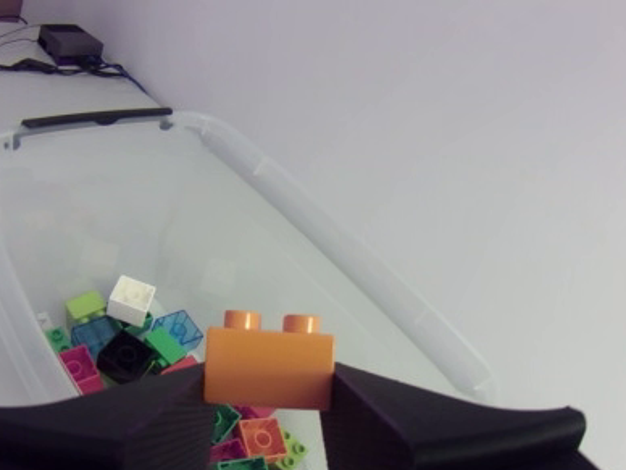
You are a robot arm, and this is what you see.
Q1. I'm curious how wide the orange brick is. (in cm)
A1. approximately 1.8 cm

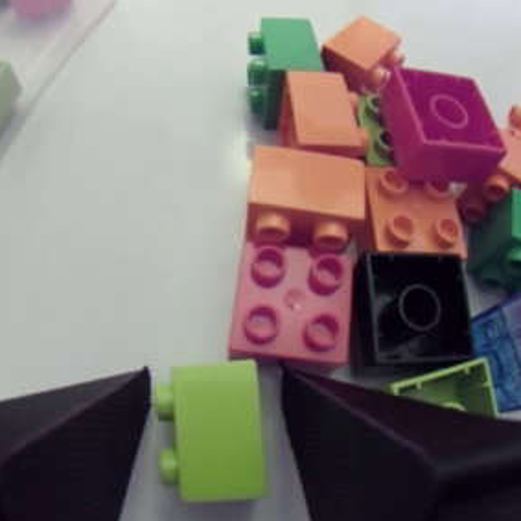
Q2. I'm curious how wide the lime brick at x=218, y=435 is. (in cm)
A2. approximately 2.0 cm

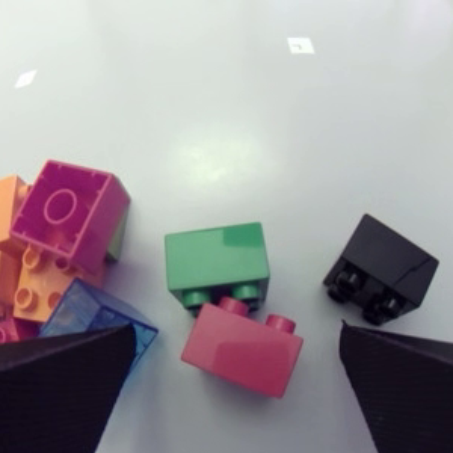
Q3. I'm curious how wide the red brick is. (in cm)
A3. approximately 1.9 cm

